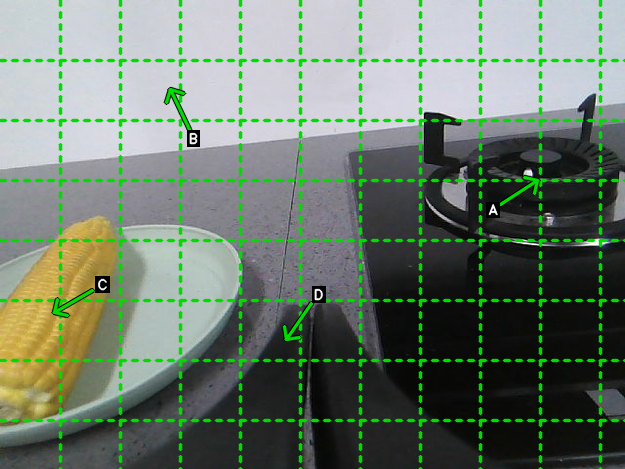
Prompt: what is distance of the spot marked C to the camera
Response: The camera is separated from the spot marked C by 0.257 m.

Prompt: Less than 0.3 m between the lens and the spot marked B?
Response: no

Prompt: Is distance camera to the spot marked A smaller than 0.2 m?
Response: no

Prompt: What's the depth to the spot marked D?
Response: The scene depth at the spot marked D is 0.097 m.

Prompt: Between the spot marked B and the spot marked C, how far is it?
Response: The distance separating the spot marked C and the spot marked B is roughly 0.432 m.

